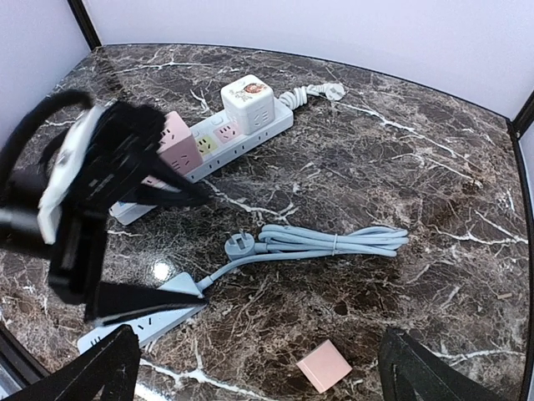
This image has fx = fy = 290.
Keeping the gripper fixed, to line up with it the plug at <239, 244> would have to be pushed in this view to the right.
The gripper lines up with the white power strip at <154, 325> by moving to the left.
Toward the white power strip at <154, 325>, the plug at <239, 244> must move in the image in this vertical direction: down.
